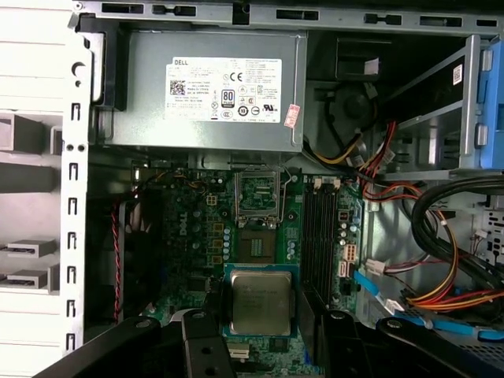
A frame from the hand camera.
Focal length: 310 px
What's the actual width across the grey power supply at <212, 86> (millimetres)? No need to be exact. ~78 millimeters
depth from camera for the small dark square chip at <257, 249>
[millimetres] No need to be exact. ~354 millimeters
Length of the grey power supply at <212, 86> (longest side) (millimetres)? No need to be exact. ~118 millimeters
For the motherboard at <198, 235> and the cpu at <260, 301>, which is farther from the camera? the motherboard
